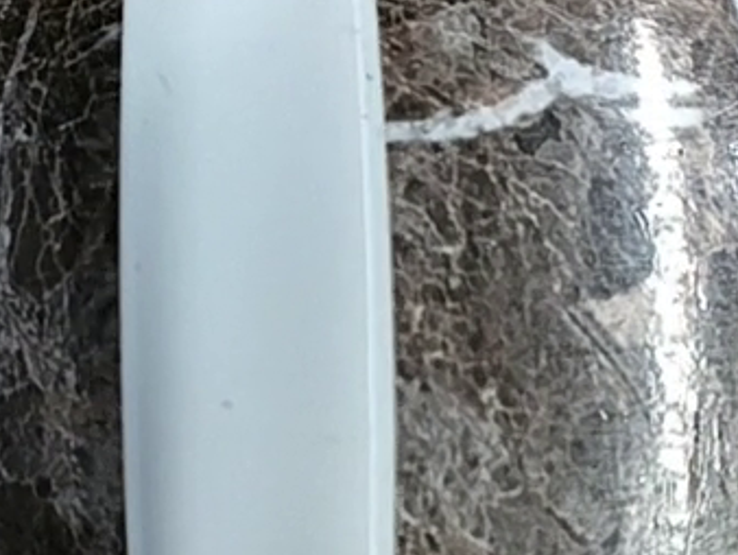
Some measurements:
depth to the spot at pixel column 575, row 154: 120 mm.
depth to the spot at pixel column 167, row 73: 76 mm.
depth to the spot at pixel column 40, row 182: 121 mm.
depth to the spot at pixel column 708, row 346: 116 mm.
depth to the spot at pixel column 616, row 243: 118 mm.
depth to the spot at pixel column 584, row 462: 114 mm.
